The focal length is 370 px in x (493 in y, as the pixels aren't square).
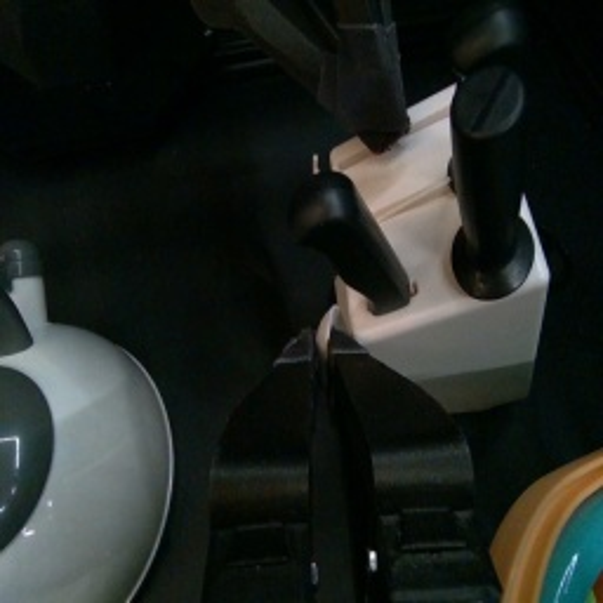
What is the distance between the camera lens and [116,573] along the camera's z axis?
0.159 m

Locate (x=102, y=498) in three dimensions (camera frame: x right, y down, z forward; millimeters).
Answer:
(-85, 62, 156)

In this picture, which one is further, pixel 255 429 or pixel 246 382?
pixel 246 382

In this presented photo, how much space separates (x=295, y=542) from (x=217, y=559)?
1.5 cm

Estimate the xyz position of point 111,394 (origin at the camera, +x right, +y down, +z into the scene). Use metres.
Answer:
(-0.089, 0.032, 0.172)

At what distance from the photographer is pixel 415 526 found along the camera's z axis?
0.233ft

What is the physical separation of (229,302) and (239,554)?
17.4 centimetres

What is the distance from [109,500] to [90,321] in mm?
104

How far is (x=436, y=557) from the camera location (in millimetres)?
67

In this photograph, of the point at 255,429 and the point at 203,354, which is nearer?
the point at 255,429

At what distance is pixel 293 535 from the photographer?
0.233ft

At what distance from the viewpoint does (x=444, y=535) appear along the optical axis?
0.229 feet

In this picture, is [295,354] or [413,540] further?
[295,354]

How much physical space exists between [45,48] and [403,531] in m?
0.324

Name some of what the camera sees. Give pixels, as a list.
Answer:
- white block (462, 307)

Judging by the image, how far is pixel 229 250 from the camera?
251 mm

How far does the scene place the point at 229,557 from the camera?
0.069m

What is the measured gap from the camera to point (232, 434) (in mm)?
80
